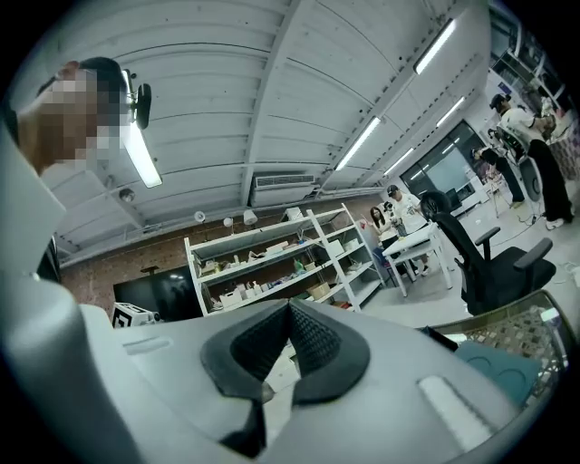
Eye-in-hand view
Find which of point (261, 236) and point (170, 288) lies farther from the camera.
point (261, 236)

Is the distance from the camera to point (218, 161) greater than the distance to point (209, 142)? (Y/N)
Y

Say the depth of point (372, 140). A rough figure will do.
2.5 m

ok so point (208, 232) and point (341, 227), which one is further away from the camera in this shot
point (341, 227)

Not the pixel distance, the real one: how far is point (209, 142) from point (341, 227)? A rough figure will do.
3.2 m

